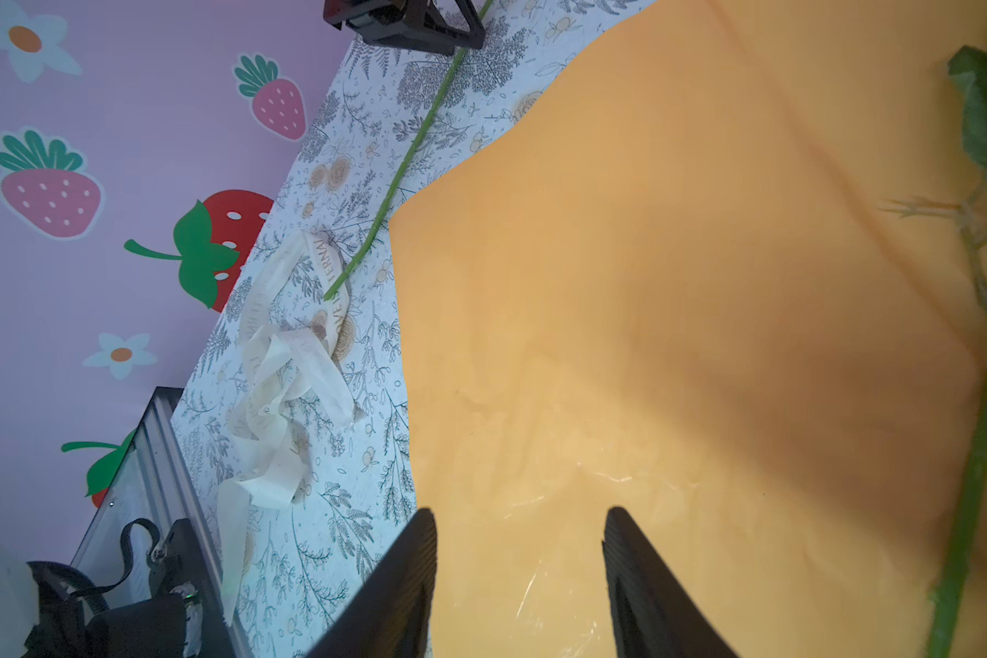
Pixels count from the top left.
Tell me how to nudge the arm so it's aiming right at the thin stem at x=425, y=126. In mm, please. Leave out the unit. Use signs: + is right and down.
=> -81, -84
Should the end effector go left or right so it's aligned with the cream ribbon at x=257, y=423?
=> left
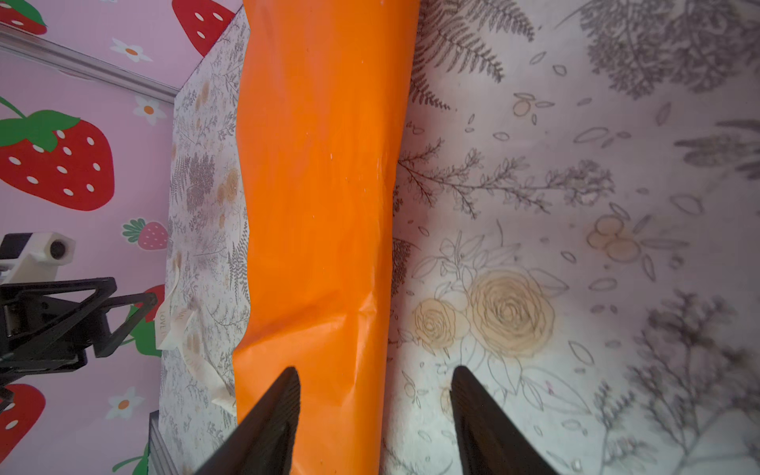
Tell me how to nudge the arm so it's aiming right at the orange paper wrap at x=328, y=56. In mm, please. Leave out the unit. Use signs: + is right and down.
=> -25, -103
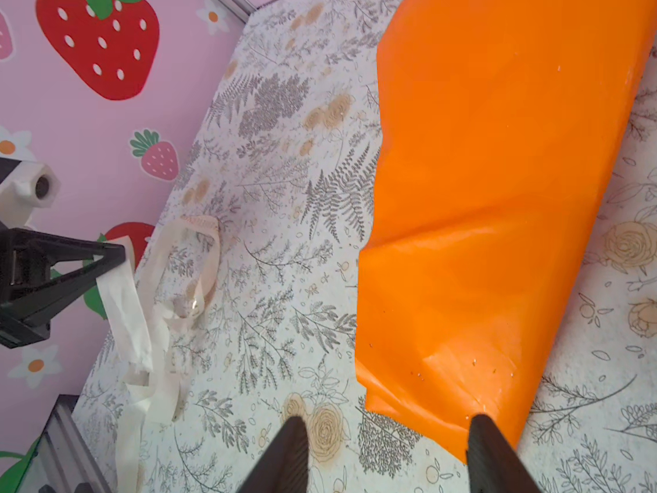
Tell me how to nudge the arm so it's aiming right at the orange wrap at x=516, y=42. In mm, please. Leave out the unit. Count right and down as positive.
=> +97, -65
